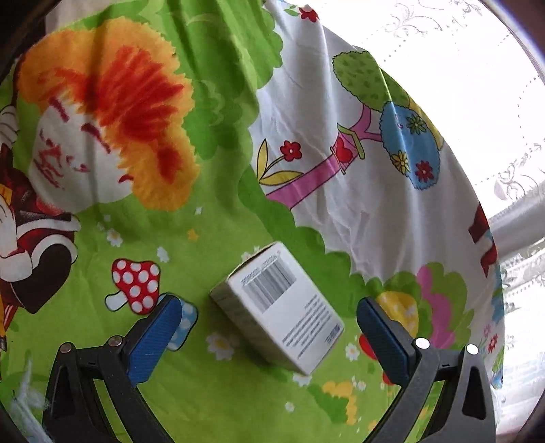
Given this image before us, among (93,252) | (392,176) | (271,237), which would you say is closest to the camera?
(93,252)

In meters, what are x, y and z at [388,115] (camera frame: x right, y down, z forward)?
(0.123, -0.124, 0.165)

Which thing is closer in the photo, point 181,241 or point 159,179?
point 159,179

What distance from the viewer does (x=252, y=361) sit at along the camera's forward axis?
11.8cm

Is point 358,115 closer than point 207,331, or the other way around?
point 207,331

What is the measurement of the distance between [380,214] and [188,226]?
0.168 m

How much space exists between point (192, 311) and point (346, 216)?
0.463ft

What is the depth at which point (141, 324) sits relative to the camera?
0.076 metres

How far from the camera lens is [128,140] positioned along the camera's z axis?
8.0 cm

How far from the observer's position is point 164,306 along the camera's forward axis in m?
0.091

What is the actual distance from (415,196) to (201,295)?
0.214 meters

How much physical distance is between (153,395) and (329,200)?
189mm

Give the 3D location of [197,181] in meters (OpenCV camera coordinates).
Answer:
(-0.042, -0.032, 0.117)

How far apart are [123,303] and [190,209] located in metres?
0.071

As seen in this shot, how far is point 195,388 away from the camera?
9.5 cm

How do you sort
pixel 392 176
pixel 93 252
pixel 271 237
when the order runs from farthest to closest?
pixel 392 176 → pixel 271 237 → pixel 93 252

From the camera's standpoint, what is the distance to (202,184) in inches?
4.72

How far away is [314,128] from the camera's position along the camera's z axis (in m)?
0.156

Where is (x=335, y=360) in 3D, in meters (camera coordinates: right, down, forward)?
(0.054, 0.102, 0.143)

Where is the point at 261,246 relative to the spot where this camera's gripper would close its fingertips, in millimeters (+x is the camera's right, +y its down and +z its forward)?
(-5, -27, 18)

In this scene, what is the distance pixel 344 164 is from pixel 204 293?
0.151m

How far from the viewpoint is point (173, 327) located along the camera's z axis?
96 millimetres

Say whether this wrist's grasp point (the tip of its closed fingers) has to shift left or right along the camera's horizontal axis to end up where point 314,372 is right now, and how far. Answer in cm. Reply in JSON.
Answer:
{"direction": "right", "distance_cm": 3.5}

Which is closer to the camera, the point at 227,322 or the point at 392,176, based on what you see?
the point at 227,322

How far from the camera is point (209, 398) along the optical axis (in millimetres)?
96

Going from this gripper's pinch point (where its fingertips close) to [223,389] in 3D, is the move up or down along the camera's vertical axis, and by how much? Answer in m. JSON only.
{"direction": "down", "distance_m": 0.060}

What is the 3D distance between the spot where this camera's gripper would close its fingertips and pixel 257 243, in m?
0.035
